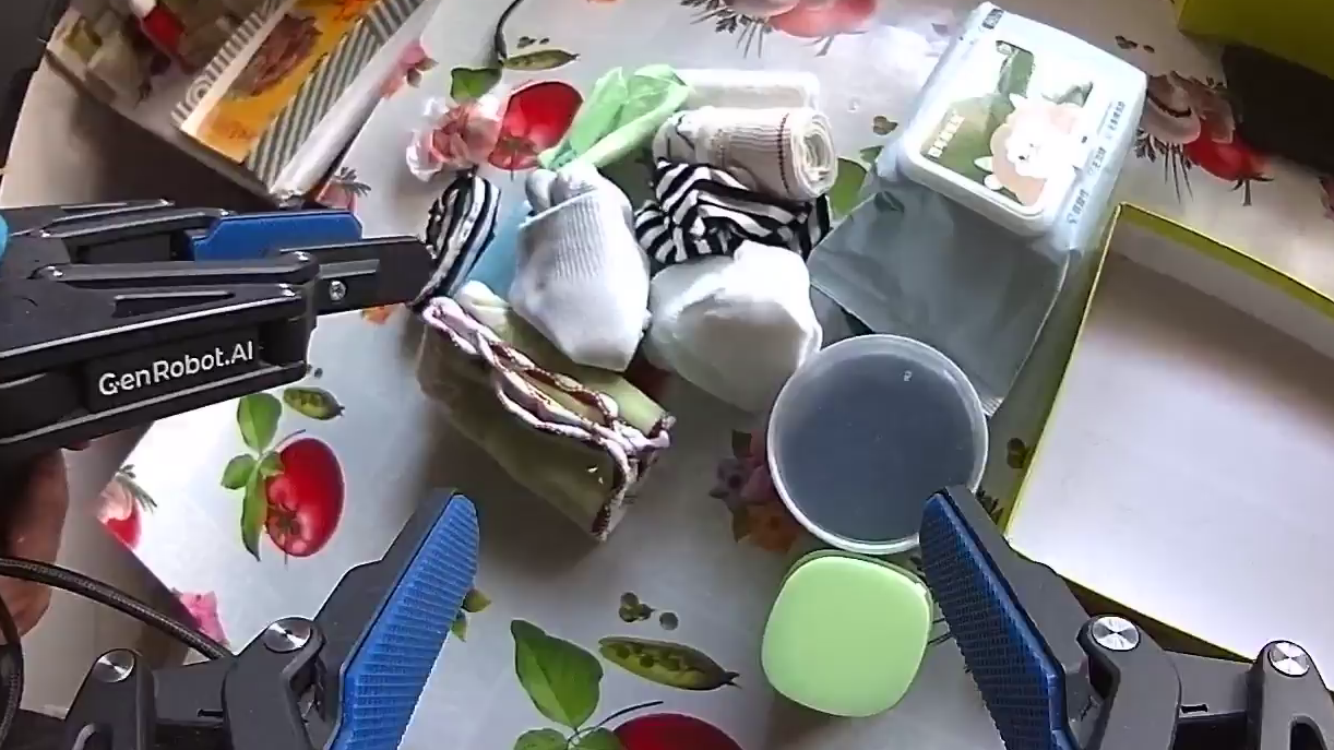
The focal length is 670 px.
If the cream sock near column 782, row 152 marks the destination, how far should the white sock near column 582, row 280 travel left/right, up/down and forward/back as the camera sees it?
right 8 cm, up 5 cm, forward 1 cm

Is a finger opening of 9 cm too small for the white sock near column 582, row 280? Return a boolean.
false

